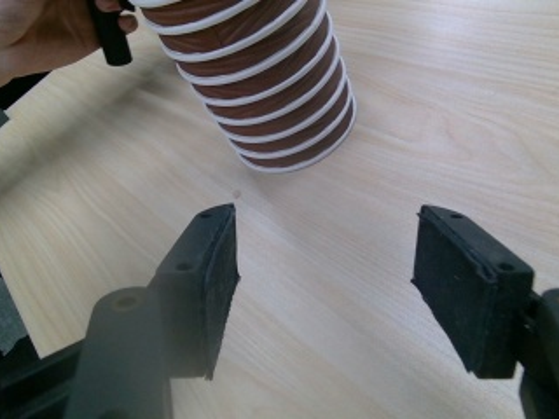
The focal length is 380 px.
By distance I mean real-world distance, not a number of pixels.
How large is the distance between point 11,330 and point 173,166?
1.388m

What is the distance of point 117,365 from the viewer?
0.178 feet

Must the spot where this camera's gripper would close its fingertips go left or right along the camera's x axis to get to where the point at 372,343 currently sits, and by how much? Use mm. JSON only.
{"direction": "right", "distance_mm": 28}

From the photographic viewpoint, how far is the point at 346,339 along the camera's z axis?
169mm

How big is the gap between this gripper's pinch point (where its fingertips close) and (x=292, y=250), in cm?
9.6

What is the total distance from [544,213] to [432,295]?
105 mm

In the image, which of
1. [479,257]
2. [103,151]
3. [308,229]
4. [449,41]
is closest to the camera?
[479,257]

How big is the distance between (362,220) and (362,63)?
13.2cm

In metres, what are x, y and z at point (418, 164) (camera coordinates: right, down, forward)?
(0.076, -0.024, 0.205)

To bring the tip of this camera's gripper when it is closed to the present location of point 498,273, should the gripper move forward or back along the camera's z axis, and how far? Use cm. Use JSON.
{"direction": "back", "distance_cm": 4.2}

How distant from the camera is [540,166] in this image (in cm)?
17.8

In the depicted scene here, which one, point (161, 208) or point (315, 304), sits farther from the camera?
point (161, 208)

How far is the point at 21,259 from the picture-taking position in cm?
29.6

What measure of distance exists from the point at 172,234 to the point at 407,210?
0.147 metres

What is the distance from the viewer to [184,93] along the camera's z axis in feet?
1.117

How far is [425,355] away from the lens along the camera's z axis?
153mm

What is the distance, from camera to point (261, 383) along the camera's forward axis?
0.568 feet

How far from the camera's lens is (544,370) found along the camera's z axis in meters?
0.066

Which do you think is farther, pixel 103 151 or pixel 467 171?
pixel 103 151

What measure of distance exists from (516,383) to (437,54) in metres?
0.200

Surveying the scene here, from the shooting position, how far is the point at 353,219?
0.202 meters

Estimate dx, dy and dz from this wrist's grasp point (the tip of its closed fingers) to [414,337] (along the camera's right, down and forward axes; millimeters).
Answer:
(45, 48, 46)

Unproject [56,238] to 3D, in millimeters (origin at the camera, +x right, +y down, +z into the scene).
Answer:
(-169, 22, 294)

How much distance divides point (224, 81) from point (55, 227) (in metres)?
0.205

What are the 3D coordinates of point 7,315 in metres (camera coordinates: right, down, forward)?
(-0.953, 0.372, 1.359)

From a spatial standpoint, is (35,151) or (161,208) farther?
(35,151)

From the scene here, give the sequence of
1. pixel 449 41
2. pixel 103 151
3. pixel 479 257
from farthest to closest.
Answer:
pixel 103 151 → pixel 449 41 → pixel 479 257
